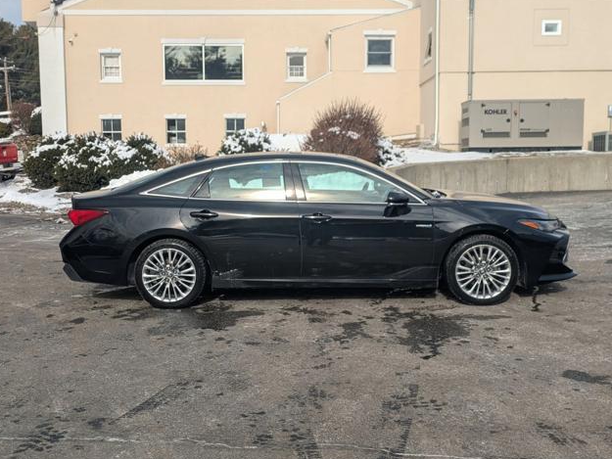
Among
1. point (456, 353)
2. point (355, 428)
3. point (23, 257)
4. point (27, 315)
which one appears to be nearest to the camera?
point (355, 428)

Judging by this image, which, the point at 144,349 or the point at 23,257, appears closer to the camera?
the point at 144,349

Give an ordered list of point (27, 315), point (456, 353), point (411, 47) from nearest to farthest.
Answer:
point (456, 353)
point (27, 315)
point (411, 47)

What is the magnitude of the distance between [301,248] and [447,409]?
9.22 feet

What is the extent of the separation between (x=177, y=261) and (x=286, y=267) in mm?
1056

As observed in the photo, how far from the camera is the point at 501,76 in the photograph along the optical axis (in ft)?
89.5

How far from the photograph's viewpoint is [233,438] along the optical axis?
13.4ft

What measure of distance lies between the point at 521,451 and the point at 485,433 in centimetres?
27

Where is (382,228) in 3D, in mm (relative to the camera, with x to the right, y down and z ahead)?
(727, -9, 6961)

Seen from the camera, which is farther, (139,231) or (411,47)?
(411,47)

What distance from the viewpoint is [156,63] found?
104 feet

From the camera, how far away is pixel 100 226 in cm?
708

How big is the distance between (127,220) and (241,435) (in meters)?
3.45

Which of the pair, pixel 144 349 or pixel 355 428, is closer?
pixel 355 428

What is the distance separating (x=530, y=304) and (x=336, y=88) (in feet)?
78.7

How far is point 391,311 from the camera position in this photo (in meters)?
6.90

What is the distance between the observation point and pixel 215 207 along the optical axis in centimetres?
706

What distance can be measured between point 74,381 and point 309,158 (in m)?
3.26

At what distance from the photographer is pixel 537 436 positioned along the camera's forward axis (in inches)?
161

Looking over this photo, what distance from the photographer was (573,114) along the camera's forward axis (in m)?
24.5

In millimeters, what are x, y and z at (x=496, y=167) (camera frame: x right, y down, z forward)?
(4943, -1597, 18921)

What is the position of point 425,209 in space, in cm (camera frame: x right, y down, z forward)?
(115, -19, 704)

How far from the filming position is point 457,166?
18.5 m
